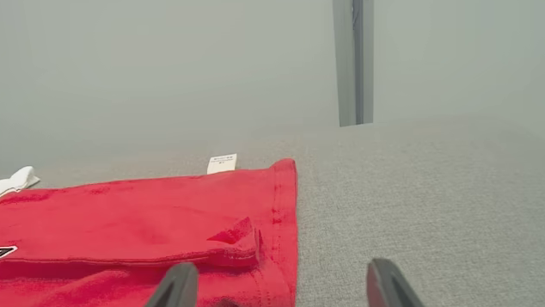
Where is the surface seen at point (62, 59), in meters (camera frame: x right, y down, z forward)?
(-0.358, -0.155, 0.765)

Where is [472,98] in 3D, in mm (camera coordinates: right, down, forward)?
(375, -101, 828)

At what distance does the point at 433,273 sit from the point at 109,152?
2.345 ft

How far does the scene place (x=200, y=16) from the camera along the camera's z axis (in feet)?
2.459

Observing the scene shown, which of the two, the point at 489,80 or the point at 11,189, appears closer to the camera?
the point at 11,189

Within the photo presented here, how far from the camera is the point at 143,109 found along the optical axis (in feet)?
2.629

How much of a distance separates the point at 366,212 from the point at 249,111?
523mm

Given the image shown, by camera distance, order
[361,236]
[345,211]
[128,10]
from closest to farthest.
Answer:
[361,236]
[345,211]
[128,10]

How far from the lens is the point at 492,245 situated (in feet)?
0.881

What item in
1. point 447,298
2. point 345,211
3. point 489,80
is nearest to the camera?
point 447,298

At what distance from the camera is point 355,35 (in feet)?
2.541

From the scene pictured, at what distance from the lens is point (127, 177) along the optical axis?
1.407 feet

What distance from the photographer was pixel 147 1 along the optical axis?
737mm

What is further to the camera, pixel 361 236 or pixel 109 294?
pixel 361 236

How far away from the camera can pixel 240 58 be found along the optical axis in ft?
2.549

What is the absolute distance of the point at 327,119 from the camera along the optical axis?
82.5 centimetres

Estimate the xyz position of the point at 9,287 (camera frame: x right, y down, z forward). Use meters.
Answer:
(-0.171, 0.086, 0.263)

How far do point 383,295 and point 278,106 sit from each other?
28.76 inches

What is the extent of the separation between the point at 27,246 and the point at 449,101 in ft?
2.449

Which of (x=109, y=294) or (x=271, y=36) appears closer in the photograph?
(x=109, y=294)

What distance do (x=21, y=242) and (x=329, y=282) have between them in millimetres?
240

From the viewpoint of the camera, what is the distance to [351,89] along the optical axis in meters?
0.808

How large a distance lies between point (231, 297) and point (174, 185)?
17.7 centimetres
